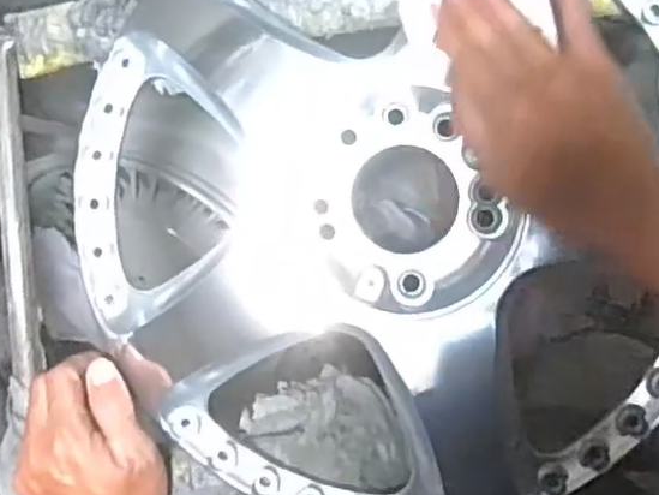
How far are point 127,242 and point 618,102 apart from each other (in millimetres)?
644

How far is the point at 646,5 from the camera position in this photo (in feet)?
1.671

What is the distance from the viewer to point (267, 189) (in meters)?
0.557

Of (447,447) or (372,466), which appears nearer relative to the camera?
(447,447)

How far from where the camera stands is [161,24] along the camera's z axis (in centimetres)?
53.4

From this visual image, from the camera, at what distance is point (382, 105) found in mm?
535

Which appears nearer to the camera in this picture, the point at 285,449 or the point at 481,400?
the point at 481,400

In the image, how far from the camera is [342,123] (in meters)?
0.539

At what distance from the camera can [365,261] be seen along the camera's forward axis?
0.536 m

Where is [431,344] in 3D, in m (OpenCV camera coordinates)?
(0.066, 0.062, 0.518)

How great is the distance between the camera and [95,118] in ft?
1.761

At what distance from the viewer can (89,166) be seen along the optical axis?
21.18 inches

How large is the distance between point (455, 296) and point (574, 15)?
191 millimetres

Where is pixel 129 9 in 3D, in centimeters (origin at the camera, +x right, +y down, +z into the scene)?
(-13.8, -16.5, 54.4)

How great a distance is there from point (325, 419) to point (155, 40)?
0.936 ft

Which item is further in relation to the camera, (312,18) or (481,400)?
(312,18)

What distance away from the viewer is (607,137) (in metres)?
0.427

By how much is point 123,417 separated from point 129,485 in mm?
42

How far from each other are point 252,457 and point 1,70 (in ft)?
1.052

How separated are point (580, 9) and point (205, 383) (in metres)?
0.340

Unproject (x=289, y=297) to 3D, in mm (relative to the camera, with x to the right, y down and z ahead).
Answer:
(-27, 33, 551)
